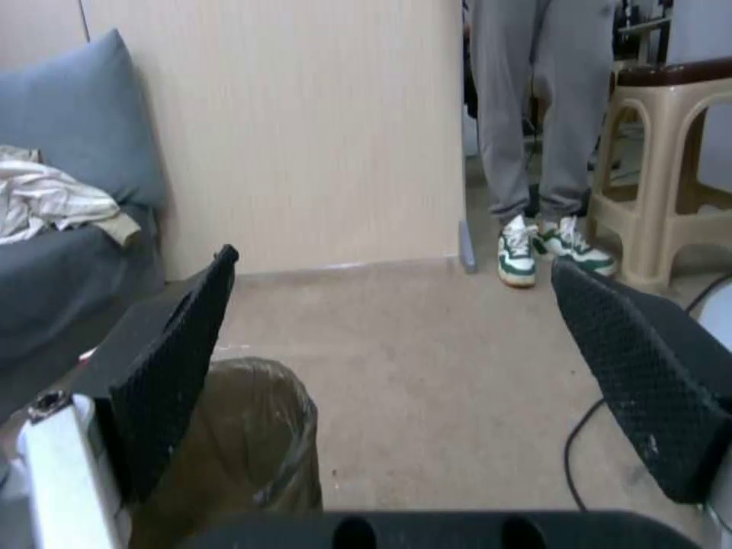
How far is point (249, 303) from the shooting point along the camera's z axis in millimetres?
1264

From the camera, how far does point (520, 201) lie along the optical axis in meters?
1.177

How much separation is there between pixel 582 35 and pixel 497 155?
0.307 m

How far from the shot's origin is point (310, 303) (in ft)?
3.980

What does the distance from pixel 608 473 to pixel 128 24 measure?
1.612m

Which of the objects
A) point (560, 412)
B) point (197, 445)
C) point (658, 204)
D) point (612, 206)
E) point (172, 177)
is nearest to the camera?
point (197, 445)

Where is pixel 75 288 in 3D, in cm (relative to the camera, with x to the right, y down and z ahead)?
(-81.5, 3.1, 103.1)

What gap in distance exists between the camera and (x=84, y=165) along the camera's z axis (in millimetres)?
1208

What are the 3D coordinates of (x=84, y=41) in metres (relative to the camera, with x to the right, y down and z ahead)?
(-0.986, -0.609, 1.283)

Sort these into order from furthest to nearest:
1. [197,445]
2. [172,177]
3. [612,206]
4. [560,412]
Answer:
[172,177], [612,206], [560,412], [197,445]

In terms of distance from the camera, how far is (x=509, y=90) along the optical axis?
104.9 cm

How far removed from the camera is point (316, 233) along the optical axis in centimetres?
138.7

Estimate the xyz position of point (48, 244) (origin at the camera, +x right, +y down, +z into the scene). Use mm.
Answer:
(-874, -61, 1010)

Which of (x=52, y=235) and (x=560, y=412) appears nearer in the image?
(x=560, y=412)

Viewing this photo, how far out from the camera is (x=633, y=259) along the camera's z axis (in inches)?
42.19

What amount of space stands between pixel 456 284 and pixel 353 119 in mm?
539

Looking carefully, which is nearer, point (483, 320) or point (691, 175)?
point (483, 320)

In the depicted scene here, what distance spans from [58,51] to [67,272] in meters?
0.706

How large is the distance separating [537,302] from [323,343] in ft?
1.997

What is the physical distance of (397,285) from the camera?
1.239 meters

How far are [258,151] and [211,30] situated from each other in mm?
322

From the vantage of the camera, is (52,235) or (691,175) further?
(691,175)

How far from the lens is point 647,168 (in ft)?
3.316
